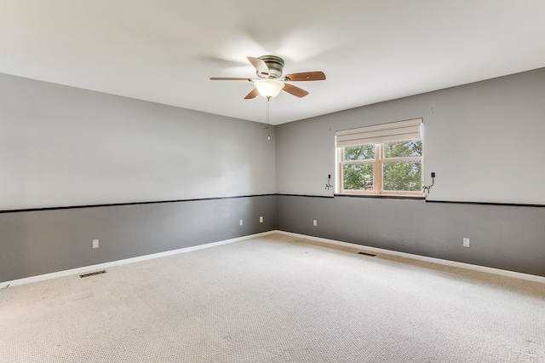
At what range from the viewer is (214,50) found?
2.61 meters

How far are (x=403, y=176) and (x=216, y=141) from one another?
10.9 ft

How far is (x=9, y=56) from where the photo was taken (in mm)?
2717

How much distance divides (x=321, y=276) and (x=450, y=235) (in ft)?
6.37

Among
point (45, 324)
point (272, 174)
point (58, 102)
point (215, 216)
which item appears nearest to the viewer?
point (45, 324)

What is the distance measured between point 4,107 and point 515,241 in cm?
628

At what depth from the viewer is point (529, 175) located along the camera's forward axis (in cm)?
324

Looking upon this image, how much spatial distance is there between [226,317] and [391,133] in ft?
11.8

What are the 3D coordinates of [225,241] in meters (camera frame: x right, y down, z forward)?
(-0.90, 1.14, 5.16)

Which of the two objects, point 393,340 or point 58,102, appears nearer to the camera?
point 393,340

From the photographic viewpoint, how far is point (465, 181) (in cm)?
368

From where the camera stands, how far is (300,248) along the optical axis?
4777 millimetres

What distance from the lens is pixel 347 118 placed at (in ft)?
16.2

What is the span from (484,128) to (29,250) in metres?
5.88

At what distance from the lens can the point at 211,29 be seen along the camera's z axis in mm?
2240

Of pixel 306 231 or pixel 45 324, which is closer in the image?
pixel 45 324

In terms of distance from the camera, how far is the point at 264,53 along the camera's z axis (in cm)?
265

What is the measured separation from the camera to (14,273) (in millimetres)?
3182

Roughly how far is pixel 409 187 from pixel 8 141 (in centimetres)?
539

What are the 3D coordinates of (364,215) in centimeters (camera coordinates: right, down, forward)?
(159, 58, 468)

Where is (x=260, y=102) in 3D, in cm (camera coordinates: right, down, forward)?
(-20, -125, 432)

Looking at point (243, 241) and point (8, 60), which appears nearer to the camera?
point (8, 60)

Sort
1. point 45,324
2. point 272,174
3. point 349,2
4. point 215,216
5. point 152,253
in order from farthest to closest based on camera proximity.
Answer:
point 272,174
point 215,216
point 152,253
point 45,324
point 349,2
